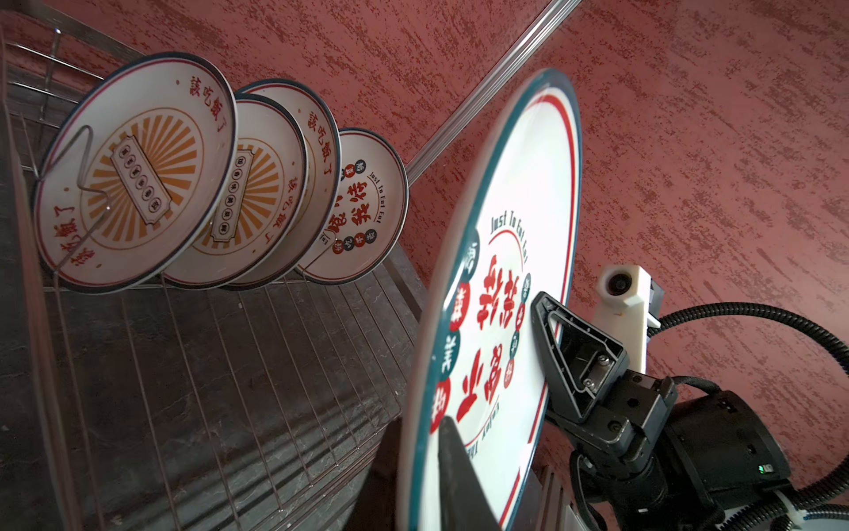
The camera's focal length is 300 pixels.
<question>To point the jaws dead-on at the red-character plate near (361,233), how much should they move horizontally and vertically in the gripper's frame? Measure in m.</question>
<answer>In the tool frame, pointing the fingers straight at the red-character plate near (361,233) calls for a shift of 0.072 metres to the left and 0.050 metres down.</answer>
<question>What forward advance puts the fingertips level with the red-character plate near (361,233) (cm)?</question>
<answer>Estimated 29.7 centimetres.</answer>
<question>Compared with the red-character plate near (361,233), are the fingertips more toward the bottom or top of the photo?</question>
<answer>The fingertips are closer to the bottom edge than the red-character plate near (361,233).</answer>
